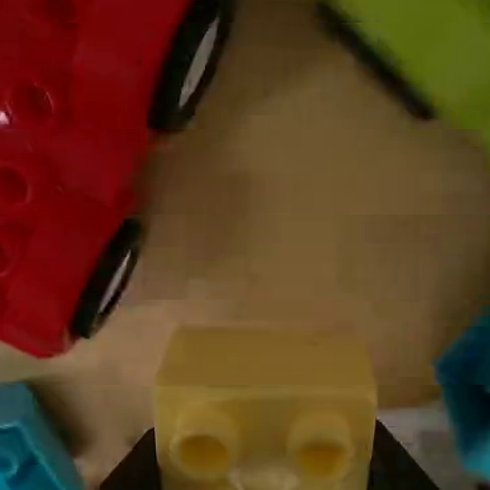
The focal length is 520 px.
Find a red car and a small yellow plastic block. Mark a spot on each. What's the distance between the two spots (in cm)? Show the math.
Red car: at (25, 63), depth ~ 8.0 cm
Small yellow plastic block: at (265, 413), depth ~ 7.7 cm
Gap in the image plane ~ 6.5 cm
Depth gap = 8.0 - 7.7 = 0.3 cm
Total distance = sqrt(gap in the image plane**2 + depth gap**2) = sqrt(6.5**2 + 0.3**2) = 6.5 cm
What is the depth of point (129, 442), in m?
0.148
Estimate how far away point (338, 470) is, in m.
0.076
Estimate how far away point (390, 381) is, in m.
0.129
